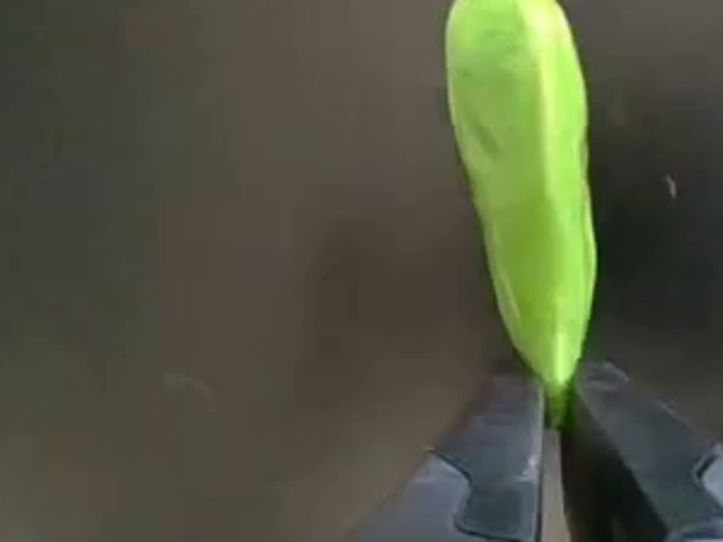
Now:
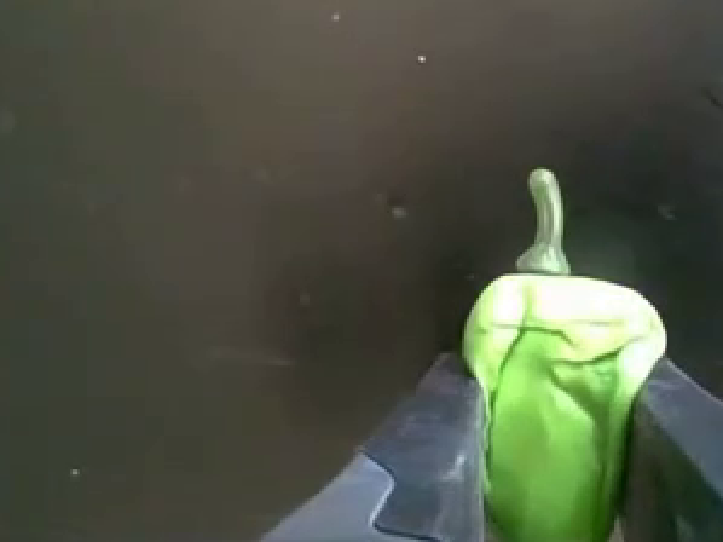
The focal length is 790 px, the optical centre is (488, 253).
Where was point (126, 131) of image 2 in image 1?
[354, 150]
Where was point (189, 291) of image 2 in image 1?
[343, 304]
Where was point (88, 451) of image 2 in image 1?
[185, 392]
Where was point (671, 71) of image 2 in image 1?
out of view
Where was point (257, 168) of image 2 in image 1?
[453, 233]
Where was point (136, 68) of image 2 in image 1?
[389, 104]
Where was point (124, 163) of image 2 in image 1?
[339, 175]
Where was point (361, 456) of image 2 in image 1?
on the gripper
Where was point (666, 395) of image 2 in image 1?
on the gripper
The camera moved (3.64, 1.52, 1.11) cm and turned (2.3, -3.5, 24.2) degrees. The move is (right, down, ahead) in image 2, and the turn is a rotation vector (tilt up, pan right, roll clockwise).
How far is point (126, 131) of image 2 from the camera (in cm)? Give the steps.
Match in image 1: (354, 150)
Lens distortion: small
Without the rotation = (354, 150) rotated by (-2.3, 3.5, -24.2) degrees = (379, 235)
Shift in x = 379 - 126 = 253 px
Pixels from centre = 379 - 488 = -109 px
Depth = (focal length * move right - pixels from centre * move ahead) / shift = (790 * 3.64 - (-109) * 1.11) / 253 = (2875.6 - (-120.99)) / 253 = 2996.59 / 253 = 11.8 cm
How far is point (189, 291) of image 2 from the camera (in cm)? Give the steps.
Match in image 1: (343, 304)
Lens distortion: small
Without the rotation = (343, 304) rotated by (-2.3, 3.5, -24.2) degrees = (430, 379)
Shift in x = 430 - 189 = 241 px
Pixels from centre = 430 - 488 = -58 px
Depth = (focal length * move right - pixels from centre * move ahead) / shift = (790 * 3.64 - (-58) * 1.11) / 241 = (2875.6 - (-64.38)) / 241 = 2939.98 / 241 = 12.2 cm
